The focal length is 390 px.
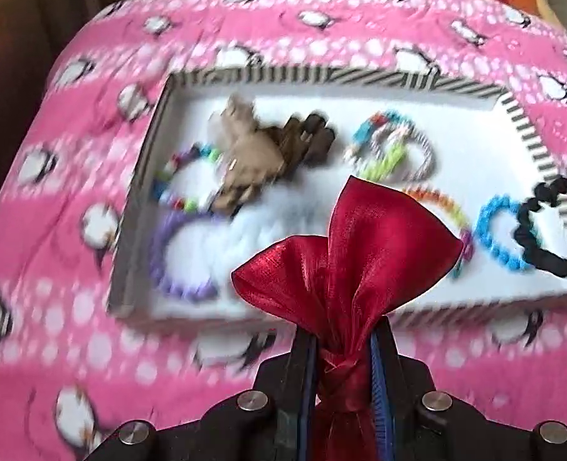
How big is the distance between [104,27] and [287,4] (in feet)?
0.77

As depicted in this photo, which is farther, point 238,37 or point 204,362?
point 238,37

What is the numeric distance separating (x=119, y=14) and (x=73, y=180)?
27.3 cm

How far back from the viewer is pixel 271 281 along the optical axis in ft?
0.37

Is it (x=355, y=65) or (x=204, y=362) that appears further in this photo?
(x=355, y=65)

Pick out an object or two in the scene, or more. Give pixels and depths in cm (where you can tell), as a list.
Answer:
- black bracelet (566, 222)
- tray (528, 134): 29.4 cm

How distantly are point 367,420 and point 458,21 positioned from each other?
49.0 cm

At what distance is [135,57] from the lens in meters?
0.37

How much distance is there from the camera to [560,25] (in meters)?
0.46

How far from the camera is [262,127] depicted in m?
0.29

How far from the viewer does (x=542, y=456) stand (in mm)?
52

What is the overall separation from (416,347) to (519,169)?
0.20 m

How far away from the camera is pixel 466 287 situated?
24.5 centimetres

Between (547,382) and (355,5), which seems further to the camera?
(355,5)

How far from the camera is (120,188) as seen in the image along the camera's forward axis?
0.951 feet

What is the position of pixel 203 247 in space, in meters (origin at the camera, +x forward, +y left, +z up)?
(0.261, 0.055, -0.012)

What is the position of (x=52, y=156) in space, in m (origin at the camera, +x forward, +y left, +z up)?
(0.298, 0.209, 0.065)

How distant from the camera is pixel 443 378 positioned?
212 mm
